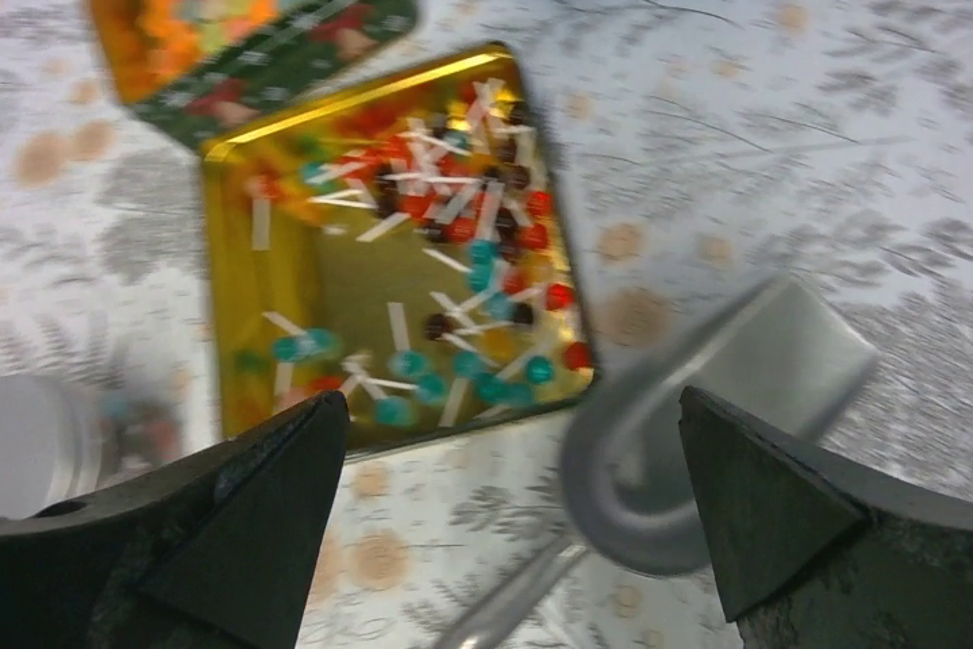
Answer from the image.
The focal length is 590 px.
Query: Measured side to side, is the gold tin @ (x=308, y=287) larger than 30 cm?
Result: no
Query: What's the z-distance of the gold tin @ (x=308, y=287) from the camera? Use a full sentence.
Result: The gold tin @ (x=308, y=287) has a depth from the camera of 31.8 cm.
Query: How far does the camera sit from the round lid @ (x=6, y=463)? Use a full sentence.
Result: The camera sees the round lid @ (x=6, y=463) at a depth of 26.1 cm.
